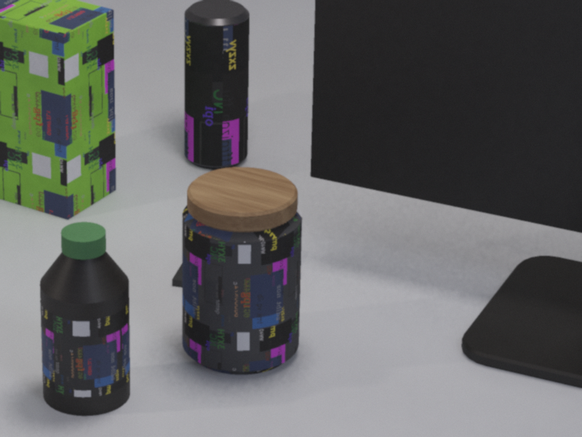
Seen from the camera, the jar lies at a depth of 5 ft.
